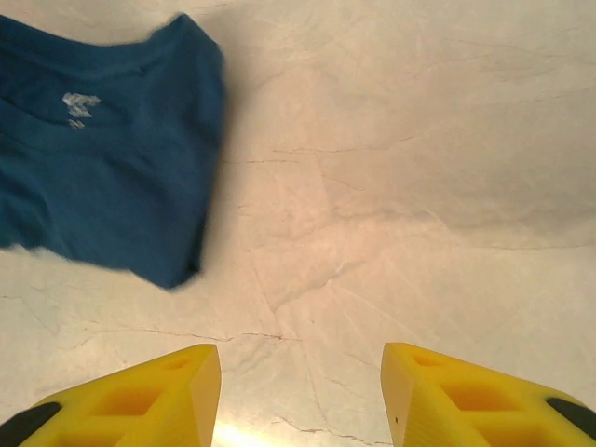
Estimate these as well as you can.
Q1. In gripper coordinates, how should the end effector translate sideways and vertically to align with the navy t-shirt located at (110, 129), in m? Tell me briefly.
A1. You'd move 0.126 m left and 0.022 m up.

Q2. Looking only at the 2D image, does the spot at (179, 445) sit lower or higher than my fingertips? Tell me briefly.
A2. The spot at (179, 445) is lower in the 2D image.

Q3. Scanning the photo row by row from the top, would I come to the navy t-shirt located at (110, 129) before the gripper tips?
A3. Yes.

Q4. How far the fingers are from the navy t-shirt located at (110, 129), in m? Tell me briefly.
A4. 0.220 m away.

